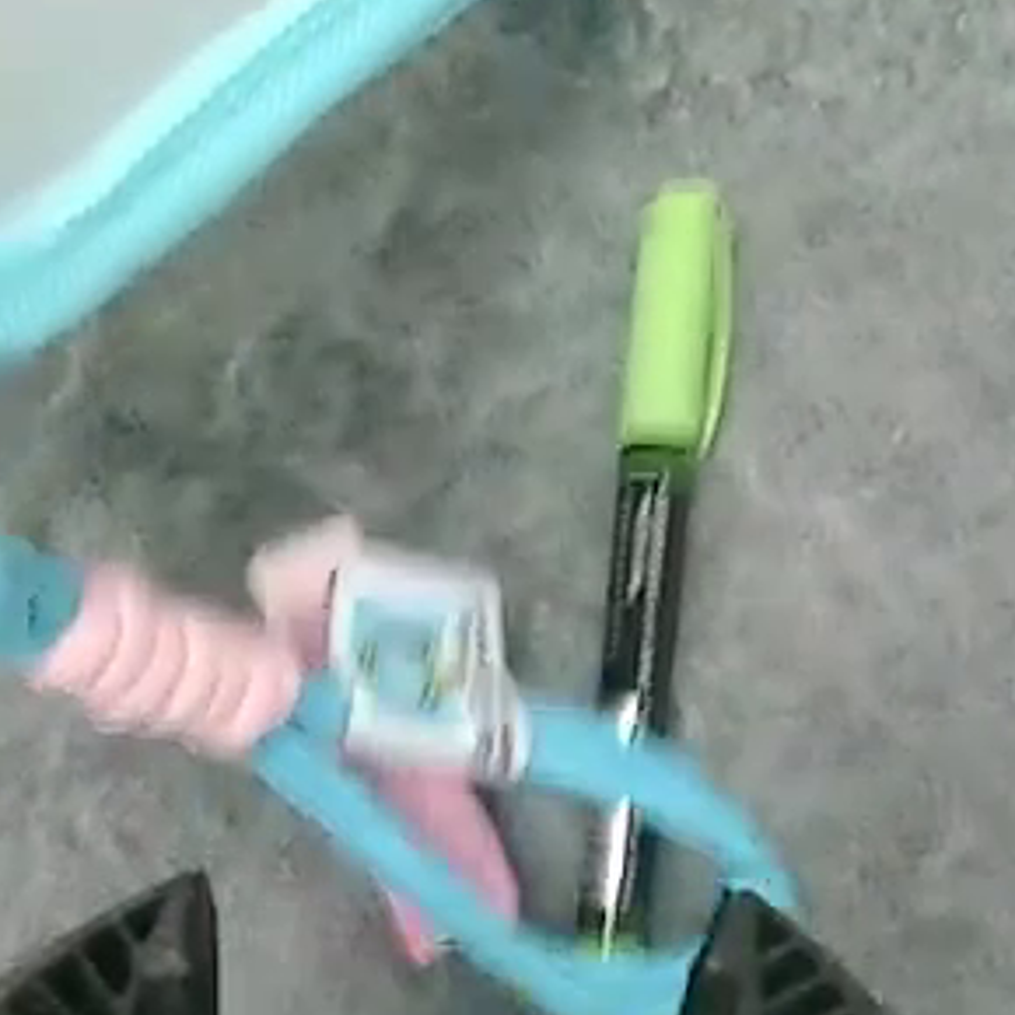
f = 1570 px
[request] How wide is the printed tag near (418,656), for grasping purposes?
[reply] 0.9 inches
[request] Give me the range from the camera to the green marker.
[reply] 9.5 inches
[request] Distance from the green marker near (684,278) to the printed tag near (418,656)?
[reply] 3.1 inches
